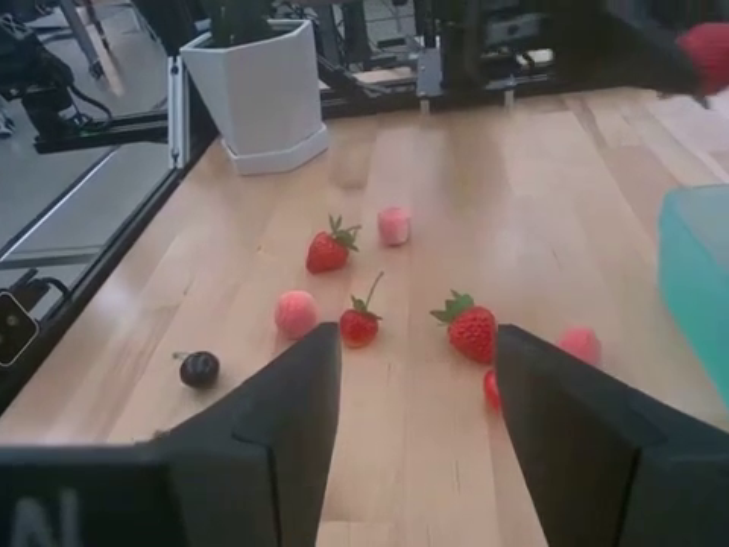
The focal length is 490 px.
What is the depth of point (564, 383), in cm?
7.5
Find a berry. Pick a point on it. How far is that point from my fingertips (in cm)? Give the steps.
Where the fingertips would meet: at (423, 356), depth ≈ 10.9 cm
Berry: at (470, 319), depth ≈ 30.9 cm
Ahead = object depth - fingertip depth = 30.9 - 10.9 = 20.0 cm
Right of the fingertips ≈ 4.8 cm
Down from the fingertips ≈ 1.1 cm
Total distance = sqrt(ahead^2 + right^2 + down^2) = sqrt(20.0^2 + 4.8^2 + 1.1^2) = 20.6 cm
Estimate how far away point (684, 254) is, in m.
0.286
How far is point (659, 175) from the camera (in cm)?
45.1
